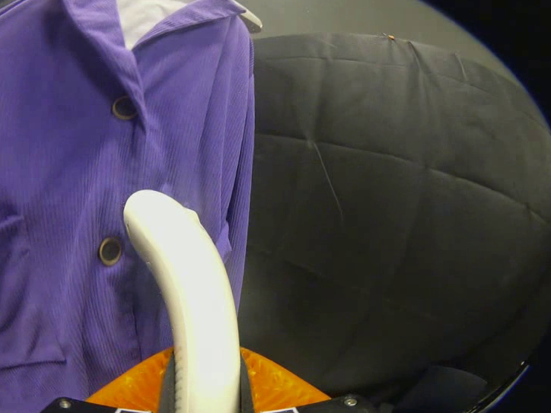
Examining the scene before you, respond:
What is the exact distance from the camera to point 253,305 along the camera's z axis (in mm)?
690

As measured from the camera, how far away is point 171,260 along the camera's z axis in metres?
0.11

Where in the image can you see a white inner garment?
[143, 4]

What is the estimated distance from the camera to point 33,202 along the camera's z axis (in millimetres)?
100

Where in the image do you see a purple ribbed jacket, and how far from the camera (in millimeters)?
(32, 210), 100 millimeters

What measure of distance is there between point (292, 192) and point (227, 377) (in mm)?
633

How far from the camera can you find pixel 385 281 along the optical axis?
1.855 feet

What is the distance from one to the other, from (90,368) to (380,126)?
2.550 ft

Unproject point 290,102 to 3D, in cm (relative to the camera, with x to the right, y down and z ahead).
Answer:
(6.8, -38.1, 74.0)

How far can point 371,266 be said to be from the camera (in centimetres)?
58.7

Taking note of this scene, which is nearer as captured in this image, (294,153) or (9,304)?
(9,304)

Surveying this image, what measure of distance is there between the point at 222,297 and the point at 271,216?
0.60 meters

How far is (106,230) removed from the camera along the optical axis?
0.443ft

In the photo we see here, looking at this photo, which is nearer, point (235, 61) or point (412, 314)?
point (235, 61)

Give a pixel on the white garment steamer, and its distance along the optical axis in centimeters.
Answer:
(188,293), 10.3 centimeters

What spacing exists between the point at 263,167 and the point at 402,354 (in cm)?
73.9

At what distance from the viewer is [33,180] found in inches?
3.89

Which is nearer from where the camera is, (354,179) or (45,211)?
(45,211)

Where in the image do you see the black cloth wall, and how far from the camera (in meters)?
(397, 210), 0.577 meters

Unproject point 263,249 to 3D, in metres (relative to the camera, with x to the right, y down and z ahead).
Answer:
(-0.032, 0.139, 0.708)

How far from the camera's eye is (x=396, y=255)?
0.56 metres
